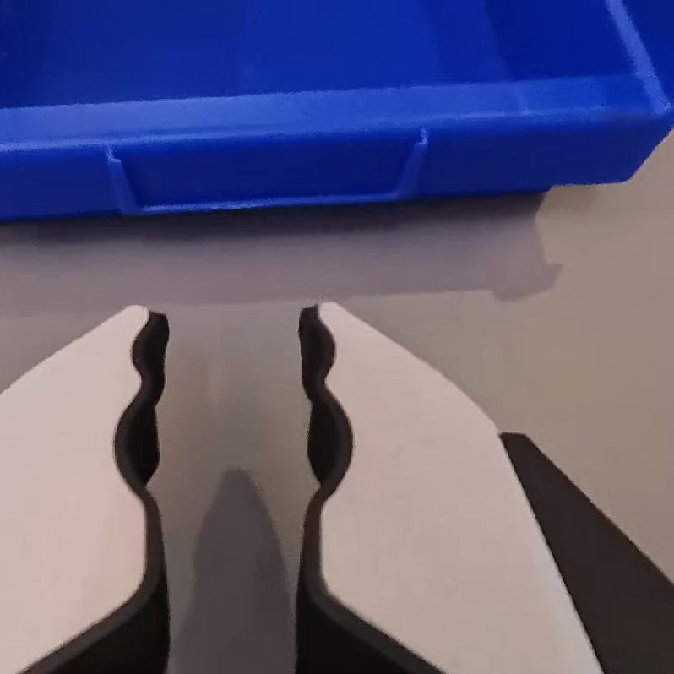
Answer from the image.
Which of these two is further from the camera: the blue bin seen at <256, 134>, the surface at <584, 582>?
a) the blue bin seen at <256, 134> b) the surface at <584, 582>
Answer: a
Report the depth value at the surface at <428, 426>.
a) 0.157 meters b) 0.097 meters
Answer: b
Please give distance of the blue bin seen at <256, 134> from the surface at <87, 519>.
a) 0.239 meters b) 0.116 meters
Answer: b
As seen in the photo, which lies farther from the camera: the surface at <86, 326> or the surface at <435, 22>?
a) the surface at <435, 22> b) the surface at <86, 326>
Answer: a
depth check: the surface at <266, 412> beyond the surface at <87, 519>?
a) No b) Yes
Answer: b
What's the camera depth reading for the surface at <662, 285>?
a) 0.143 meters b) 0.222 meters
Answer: b
